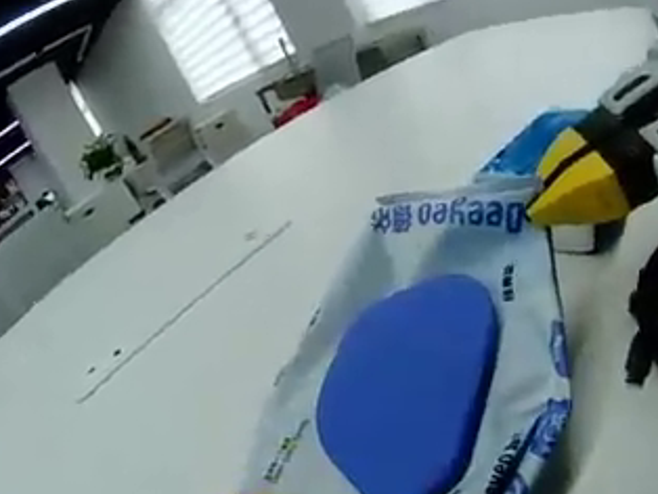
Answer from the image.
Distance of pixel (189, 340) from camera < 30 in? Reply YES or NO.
YES
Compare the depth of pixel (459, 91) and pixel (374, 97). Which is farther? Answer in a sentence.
It's pixel (374, 97).
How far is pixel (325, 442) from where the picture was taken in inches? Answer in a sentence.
It's about 7.2 in away.
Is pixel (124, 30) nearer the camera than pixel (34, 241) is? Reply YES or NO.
NO
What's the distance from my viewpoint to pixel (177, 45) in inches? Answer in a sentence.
The camera is 162.0 in from pixel (177, 45).
